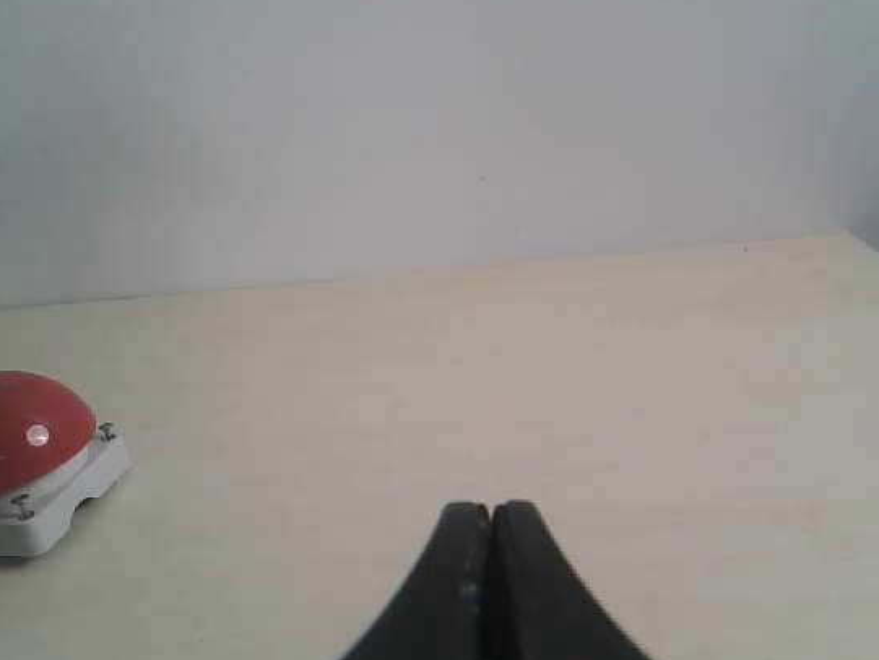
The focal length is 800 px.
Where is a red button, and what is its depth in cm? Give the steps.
Position in the image: (21, 433)
Opposite edges: (48, 377), (48, 550)
Apparent span = 550 − 377 = 173 px
Actual span ≈ 8.9 cm
Distance from the camera = focal length × actual span / apparent span = 800 × 8.9 / 173 = 41.2 cm
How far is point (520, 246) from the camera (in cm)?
71.9
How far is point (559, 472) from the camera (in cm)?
45.0
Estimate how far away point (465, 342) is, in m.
0.590
